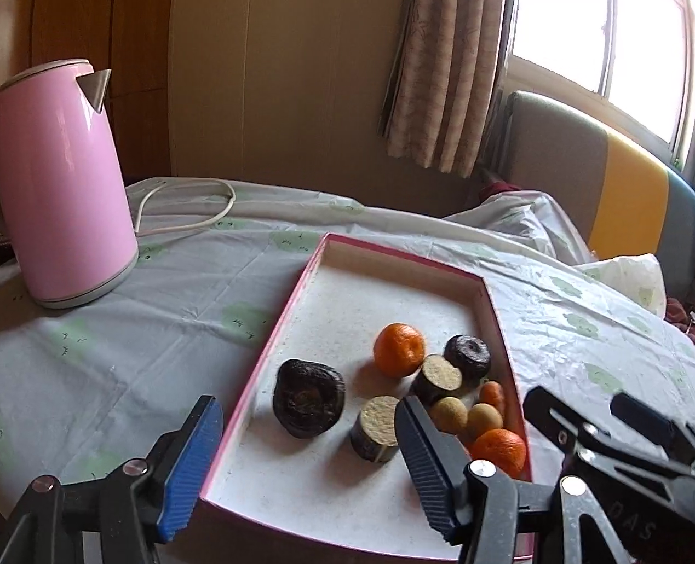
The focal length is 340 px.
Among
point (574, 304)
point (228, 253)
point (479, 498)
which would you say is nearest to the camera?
point (479, 498)

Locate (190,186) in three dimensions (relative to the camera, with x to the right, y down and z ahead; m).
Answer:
(-0.253, -0.163, 0.499)

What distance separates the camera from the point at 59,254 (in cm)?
22.6

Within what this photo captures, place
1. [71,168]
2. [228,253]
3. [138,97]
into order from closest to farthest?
[71,168]
[228,253]
[138,97]

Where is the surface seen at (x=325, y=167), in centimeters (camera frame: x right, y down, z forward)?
(-8.3, -48.0, 135.5)

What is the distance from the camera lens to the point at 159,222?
1.334 ft

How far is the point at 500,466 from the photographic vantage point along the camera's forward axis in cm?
16.7

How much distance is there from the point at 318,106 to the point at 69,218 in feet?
3.933

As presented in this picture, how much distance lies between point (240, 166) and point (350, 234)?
1.205 meters

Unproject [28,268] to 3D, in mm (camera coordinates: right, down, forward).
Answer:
(-307, -23, 218)

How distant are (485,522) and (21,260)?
388 millimetres

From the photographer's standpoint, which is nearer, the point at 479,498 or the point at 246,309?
the point at 479,498

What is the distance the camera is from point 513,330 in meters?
0.344

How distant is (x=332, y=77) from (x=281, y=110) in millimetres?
260

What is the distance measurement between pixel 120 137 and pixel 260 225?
117.8cm

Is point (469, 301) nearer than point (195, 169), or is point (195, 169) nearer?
point (469, 301)

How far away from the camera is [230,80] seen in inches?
48.29

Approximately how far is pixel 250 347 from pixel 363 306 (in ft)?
0.381

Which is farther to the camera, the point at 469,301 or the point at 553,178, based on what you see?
the point at 553,178

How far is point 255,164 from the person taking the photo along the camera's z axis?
1.413 meters

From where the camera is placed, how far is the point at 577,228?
982 mm

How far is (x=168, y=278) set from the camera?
1.024 ft

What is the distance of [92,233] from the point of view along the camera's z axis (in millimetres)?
246
